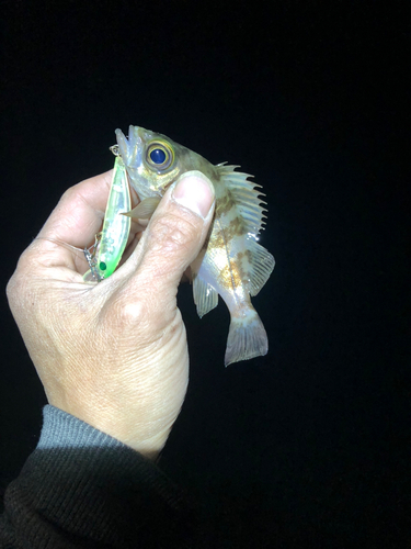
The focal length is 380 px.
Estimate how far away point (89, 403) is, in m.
0.142
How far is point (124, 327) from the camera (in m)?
0.132
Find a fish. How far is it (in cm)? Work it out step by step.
Location: (225, 237)
Edges: (141, 127), (266, 351)
Span in pixels = sqrt((266 - 141)^2 + (351 - 127)^2) = 257 px
Physical span: about 11.4 cm
Distance = focal length * physical span / span in pixels = 380 * 11.4 / 257 = 16.9 cm
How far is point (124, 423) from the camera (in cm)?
14.5
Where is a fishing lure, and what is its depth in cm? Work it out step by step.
Location: (111, 227)
Edges: (99, 281), (117, 147)
Span in pixels = sqrt((117 - 99)^2 + (281 - 147)^2) = 135 px
Physical span: about 5.9 cm
Distance = focal length * physical span / span in pixels = 380 * 5.9 / 135 = 16.6 cm
